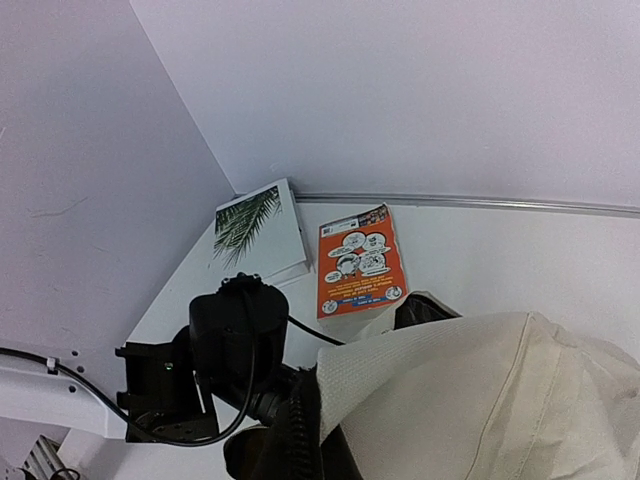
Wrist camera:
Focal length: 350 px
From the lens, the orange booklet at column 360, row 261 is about 20.4 inches away.
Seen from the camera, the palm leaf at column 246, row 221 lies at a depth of 26.8 inches.
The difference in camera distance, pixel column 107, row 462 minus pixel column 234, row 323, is 7.9 inches.
